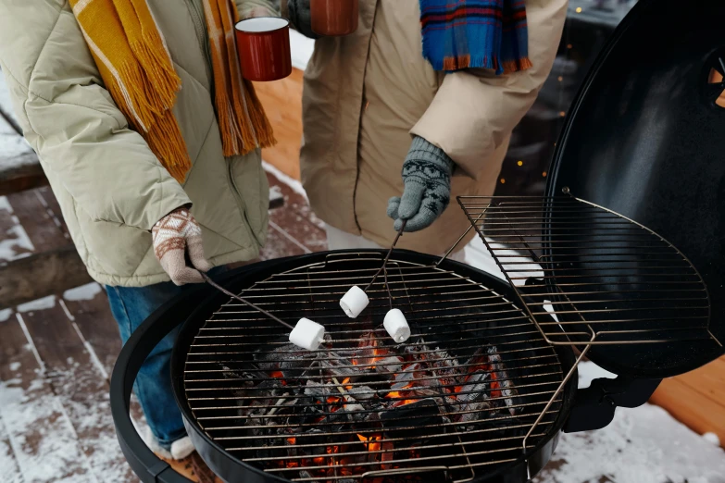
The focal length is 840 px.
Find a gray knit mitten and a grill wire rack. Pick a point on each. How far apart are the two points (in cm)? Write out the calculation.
Gray knit mitten: pixel (422, 187), depth ≈ 132.8 cm
Grill wire rack: pixel (434, 333), depth ≈ 127.6 cm
Gap in the image plane ≈ 22.5 cm
Depth gap = 132.8 - 127.6 = 5.2 cm
Straight-line distance = √(gap in the image plane² + depth gap²) = √(22.5² + 5.2²) = 23.1 cm
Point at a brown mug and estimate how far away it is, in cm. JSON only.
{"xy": [264, 48], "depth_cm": 134.1}
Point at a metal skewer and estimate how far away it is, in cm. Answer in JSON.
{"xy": [243, 301], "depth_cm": 119.9}
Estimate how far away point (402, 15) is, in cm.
144.6
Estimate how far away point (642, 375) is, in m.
1.188
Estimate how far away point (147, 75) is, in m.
1.264
